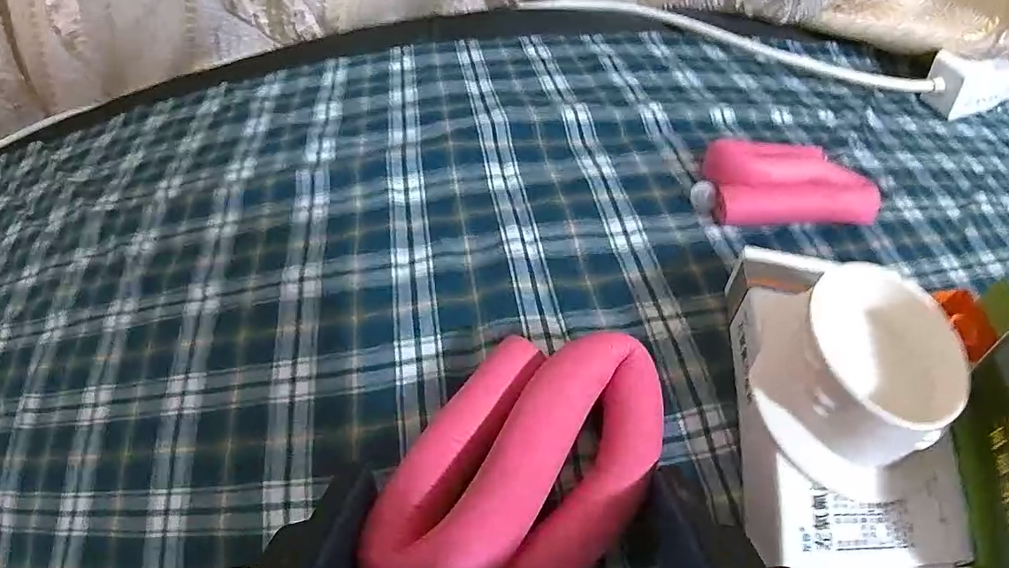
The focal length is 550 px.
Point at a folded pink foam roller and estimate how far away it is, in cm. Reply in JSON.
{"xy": [516, 484], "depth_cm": 10.3}
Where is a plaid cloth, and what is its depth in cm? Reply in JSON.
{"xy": [154, 351], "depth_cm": 15.7}
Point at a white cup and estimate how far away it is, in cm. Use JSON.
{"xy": [883, 373], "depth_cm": 11.1}
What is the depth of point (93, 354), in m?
0.155
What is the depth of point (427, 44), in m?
0.287
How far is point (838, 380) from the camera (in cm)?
10.1
